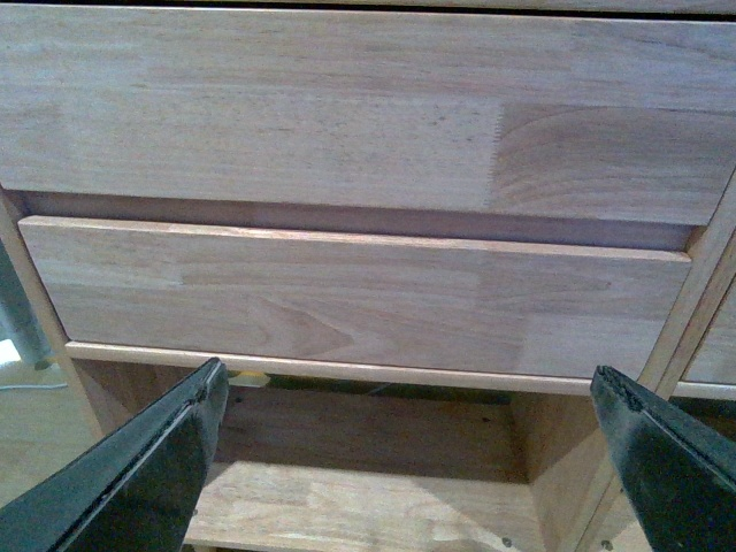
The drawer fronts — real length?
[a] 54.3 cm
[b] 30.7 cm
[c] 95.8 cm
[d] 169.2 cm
a
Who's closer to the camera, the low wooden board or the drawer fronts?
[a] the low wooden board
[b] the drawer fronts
b
